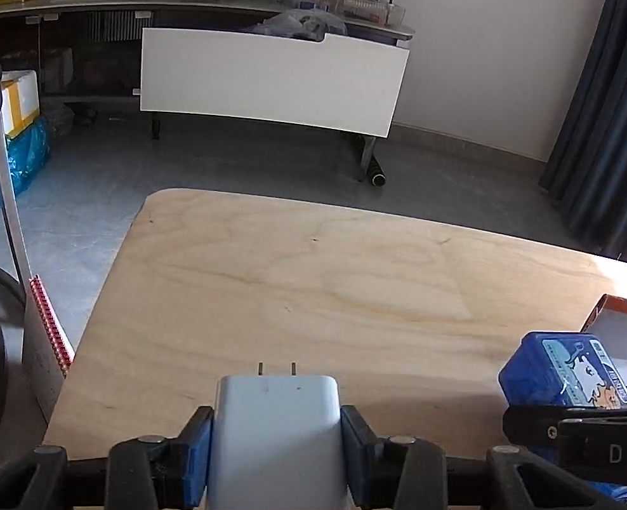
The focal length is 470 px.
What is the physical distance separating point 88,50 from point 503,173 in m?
1.420

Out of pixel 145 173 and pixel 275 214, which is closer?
pixel 275 214

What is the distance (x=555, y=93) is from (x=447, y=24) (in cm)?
46.3

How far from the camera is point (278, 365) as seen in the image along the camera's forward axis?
0.759 feet

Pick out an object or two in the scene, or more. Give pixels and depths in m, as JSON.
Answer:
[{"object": "charger", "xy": [277, 447], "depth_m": 0.118}]

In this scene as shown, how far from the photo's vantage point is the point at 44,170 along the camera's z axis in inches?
42.96

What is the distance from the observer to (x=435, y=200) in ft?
4.315

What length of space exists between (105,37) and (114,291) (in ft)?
4.050

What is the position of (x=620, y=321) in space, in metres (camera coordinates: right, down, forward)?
(0.201, 0.036, 0.259)

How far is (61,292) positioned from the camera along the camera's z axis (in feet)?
2.522

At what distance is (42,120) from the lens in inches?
41.19

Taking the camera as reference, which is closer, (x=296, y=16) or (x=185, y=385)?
(x=185, y=385)

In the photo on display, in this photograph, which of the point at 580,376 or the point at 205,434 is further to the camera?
the point at 580,376

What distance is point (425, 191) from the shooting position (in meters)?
1.342

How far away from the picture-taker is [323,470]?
0.373 feet

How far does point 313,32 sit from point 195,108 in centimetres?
32.0

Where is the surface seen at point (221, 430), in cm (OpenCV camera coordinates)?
(-2.5, 4.8, 12.2)

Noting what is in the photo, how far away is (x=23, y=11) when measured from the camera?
91.8 centimetres
